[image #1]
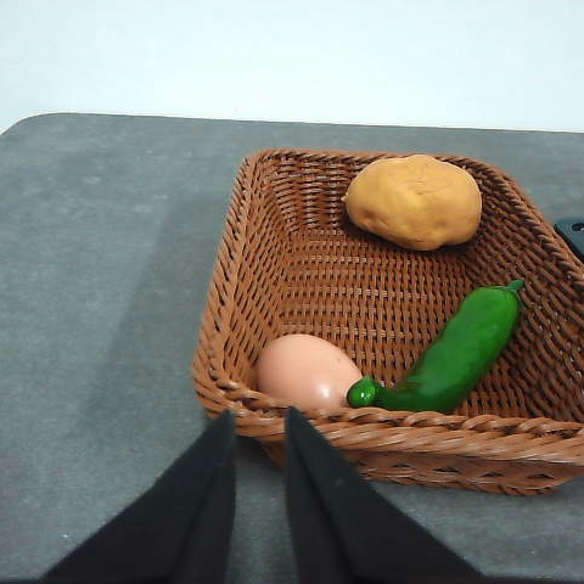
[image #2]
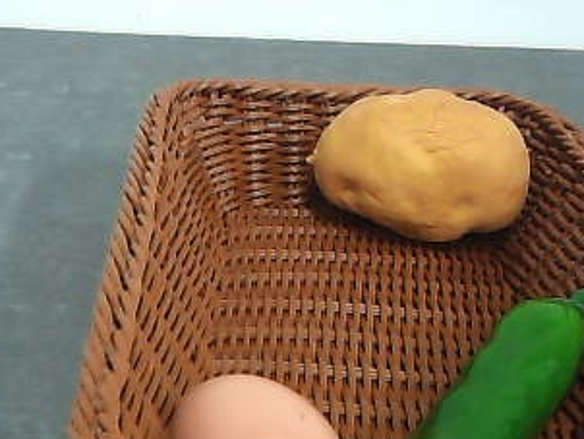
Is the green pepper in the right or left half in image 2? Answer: right
